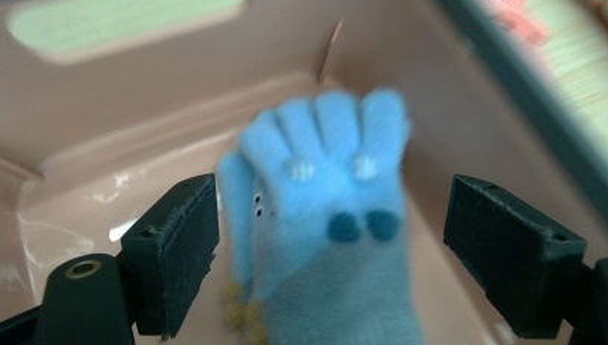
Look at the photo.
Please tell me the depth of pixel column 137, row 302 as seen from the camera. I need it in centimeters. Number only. 6.7
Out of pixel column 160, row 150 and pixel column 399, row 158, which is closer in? pixel column 399, row 158
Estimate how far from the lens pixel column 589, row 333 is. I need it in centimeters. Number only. 6.1
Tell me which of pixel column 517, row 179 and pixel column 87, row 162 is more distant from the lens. pixel column 87, row 162
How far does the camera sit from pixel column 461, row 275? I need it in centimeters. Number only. 15.8
